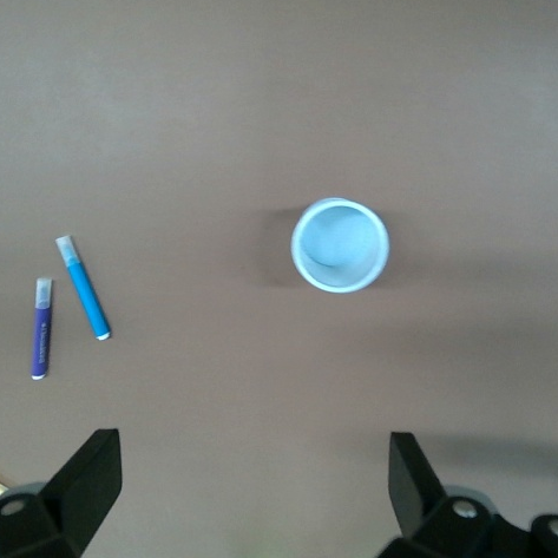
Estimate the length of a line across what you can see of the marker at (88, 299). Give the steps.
True size ≈ 13.1 cm
Opposite edges: (62, 237), (105, 338)
Size in pixels = √((105 - 62)² + (338 - 237)²) = 110 px
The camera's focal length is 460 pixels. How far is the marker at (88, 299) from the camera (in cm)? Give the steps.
Distance from the camera = focal length × true size / size in pixels = 460 × 13.1 / 110 = 54.8 cm
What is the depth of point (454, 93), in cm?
49.5
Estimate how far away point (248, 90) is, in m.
0.497
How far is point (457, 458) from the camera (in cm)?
60.1
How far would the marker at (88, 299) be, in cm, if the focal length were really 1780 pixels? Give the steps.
Distance from the camera = focal length × true size / size in pixels = 1780 × 13.1 / 110 = 212.0 cm
